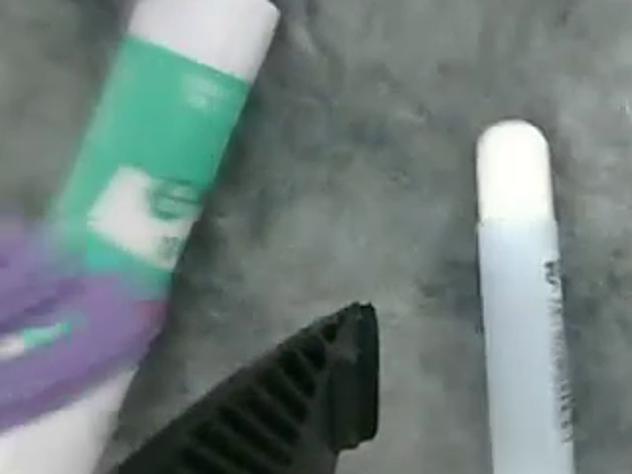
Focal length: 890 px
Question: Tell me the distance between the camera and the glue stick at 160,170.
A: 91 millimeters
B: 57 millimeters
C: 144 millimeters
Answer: C: 144 millimeters

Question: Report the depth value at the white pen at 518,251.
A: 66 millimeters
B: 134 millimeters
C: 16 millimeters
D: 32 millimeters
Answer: B: 134 millimeters

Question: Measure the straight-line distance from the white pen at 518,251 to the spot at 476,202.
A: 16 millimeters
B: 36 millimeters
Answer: A: 16 millimeters

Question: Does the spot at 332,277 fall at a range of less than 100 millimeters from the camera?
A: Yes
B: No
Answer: B: No

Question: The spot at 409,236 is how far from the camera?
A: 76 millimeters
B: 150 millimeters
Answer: B: 150 millimeters

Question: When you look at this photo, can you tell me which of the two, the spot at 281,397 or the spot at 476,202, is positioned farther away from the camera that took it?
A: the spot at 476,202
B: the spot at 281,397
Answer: A: the spot at 476,202

